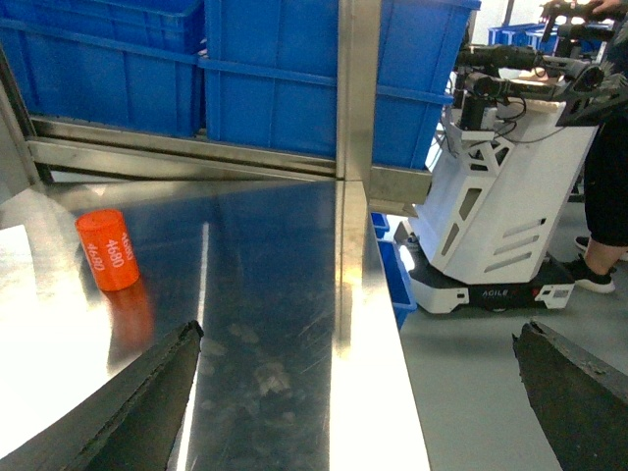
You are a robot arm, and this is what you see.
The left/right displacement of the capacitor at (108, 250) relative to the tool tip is 24.2 cm to the left.
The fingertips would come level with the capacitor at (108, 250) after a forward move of 28.4 cm.
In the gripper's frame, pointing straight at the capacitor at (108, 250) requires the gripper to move down.
